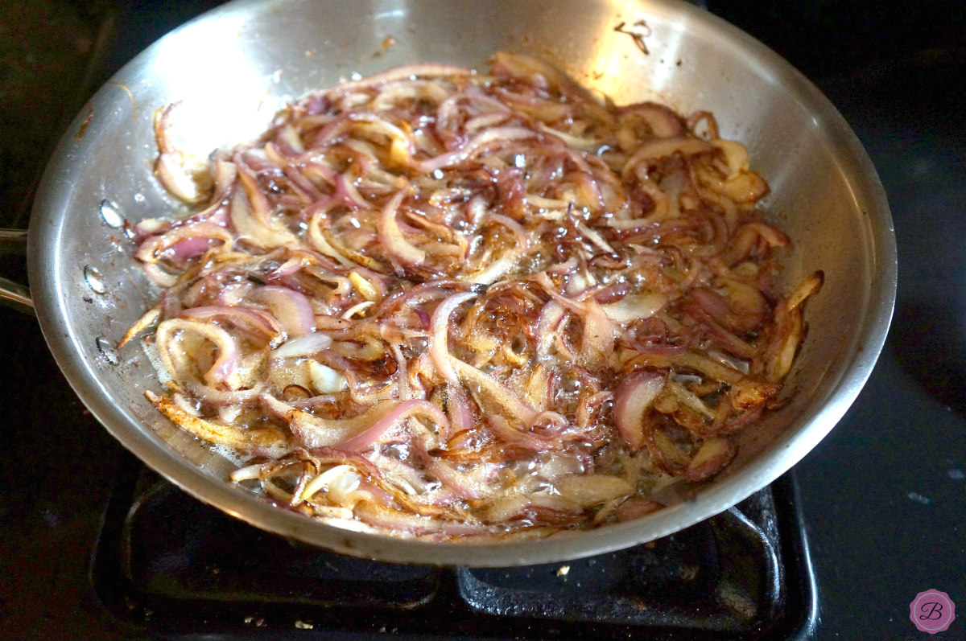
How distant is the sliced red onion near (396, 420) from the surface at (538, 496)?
5.2cm
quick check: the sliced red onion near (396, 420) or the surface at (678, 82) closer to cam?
the sliced red onion near (396, 420)
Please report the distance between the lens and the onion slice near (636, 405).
29.6cm
